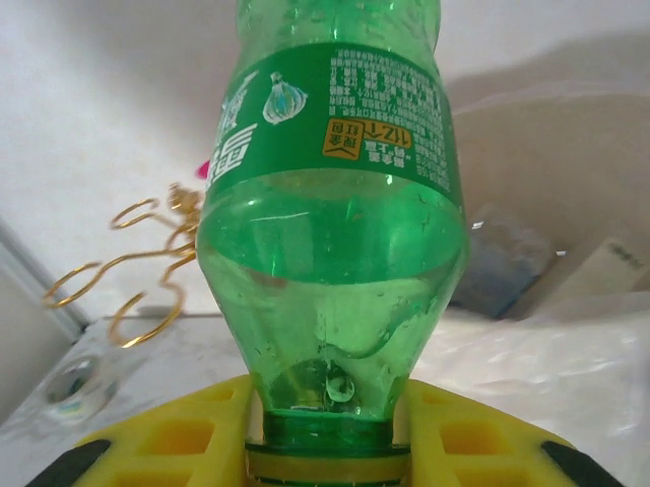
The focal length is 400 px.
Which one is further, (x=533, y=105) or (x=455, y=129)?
(x=455, y=129)

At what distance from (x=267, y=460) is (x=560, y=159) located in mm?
368

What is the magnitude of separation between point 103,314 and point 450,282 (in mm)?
925

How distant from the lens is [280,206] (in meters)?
0.07

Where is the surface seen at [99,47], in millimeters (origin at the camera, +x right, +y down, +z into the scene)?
(-258, -228, 452)

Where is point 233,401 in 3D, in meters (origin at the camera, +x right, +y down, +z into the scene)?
(-0.018, 0.030, 0.078)

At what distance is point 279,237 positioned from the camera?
6.8 cm

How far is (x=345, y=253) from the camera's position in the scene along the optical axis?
0.07 metres

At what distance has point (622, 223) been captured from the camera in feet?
1.08

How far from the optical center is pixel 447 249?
0.237ft

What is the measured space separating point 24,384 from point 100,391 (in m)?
0.28

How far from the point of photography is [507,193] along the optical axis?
38.5 cm

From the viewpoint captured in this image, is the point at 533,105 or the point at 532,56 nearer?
the point at 533,105

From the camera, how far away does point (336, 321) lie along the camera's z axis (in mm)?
69

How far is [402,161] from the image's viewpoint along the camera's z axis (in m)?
0.07

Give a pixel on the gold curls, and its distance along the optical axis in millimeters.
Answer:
(132, 255), 686 millimeters

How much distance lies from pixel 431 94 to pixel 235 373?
0.58 meters
